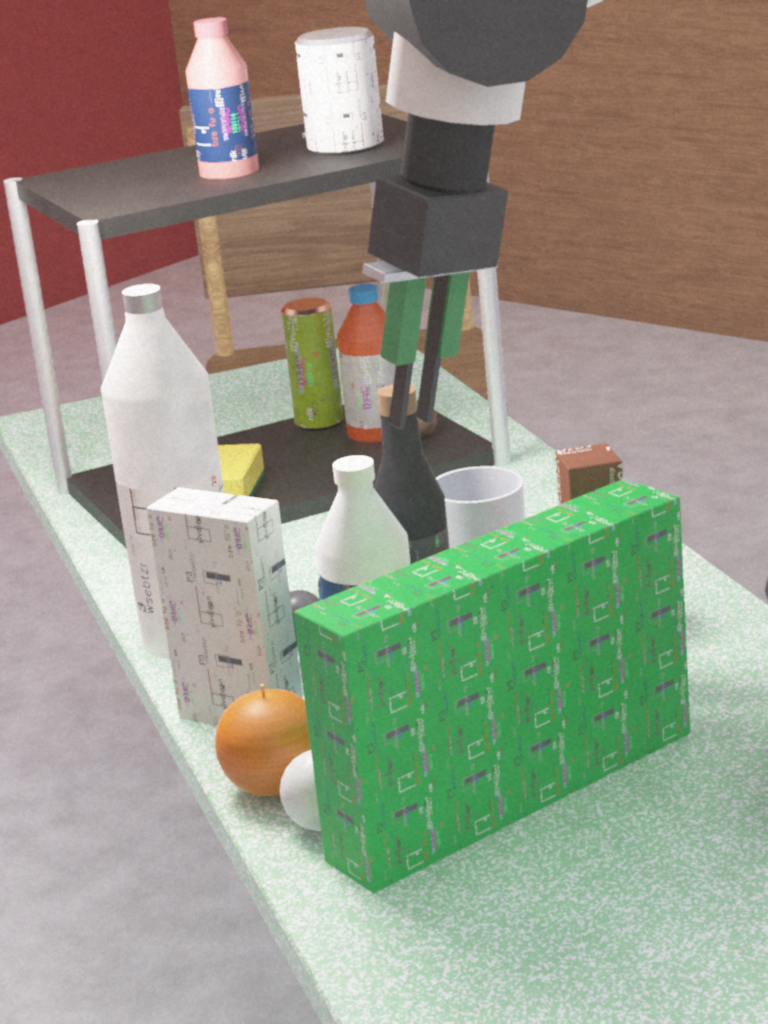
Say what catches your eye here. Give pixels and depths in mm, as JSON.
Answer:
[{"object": "box", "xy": [223, 599], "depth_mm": 1517}, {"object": "can", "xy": [312, 364], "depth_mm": 2095}]

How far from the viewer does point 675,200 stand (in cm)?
442.0

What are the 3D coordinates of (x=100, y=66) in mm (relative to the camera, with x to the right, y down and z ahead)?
(-735, -1154, 5184)

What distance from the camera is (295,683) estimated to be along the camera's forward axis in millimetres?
1559

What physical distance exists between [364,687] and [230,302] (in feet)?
12.74

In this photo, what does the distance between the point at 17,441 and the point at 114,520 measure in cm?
34.3

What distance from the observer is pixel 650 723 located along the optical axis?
4.778 ft

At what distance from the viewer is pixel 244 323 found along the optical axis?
193.17 inches

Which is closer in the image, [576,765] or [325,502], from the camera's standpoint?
[576,765]

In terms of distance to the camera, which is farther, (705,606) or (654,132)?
(654,132)

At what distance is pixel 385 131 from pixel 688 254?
2547mm

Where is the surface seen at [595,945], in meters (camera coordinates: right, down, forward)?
(0.133, 0.272, 1.253)

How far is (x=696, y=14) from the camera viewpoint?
166.03 inches

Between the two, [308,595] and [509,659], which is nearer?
[509,659]

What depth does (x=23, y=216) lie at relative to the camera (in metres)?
1.96

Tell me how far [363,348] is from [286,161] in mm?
223

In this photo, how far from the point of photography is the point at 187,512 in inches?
59.17

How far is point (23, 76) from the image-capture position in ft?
16.44
